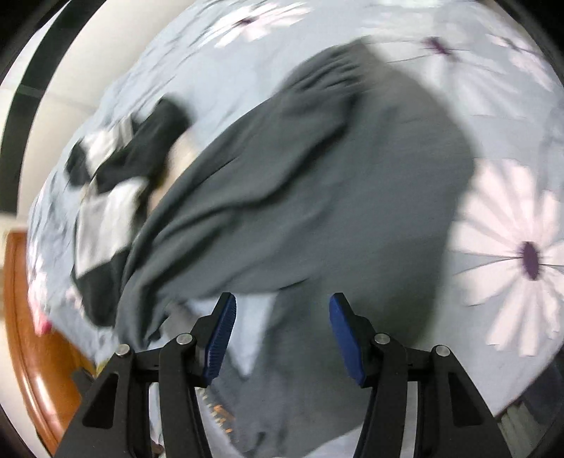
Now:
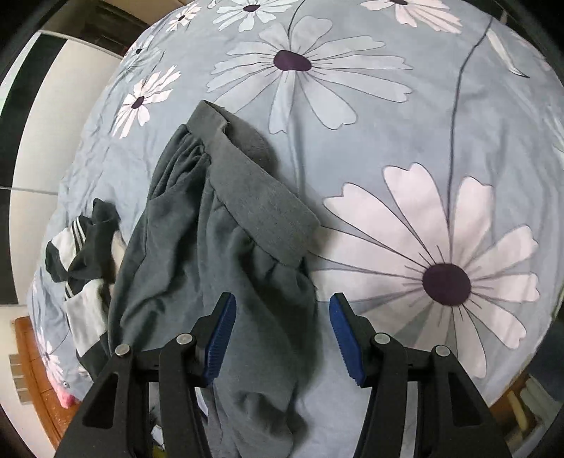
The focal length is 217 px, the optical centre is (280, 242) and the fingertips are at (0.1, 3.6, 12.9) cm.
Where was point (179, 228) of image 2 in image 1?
[314, 134]
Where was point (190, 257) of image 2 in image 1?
[315, 168]
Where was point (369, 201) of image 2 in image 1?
[492, 178]
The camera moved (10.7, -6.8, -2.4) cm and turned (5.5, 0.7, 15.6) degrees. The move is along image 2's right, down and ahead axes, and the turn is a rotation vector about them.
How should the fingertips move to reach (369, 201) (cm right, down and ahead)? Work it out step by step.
Same point in image 1: (492, 178)
Lens distortion: too large to triangulate
Depth ≈ 15.0 cm
Right of the camera ≈ 6.7 cm
Down from the camera ≈ -3.0 cm
From the fingertips = (right, down, depth) - fingertips = (6.7, -3.0, 15.0) - (0.1, 3.6, 12.9) = (6.6, -6.6, 2.1) cm
Would the fingertips close on that exact spot? no
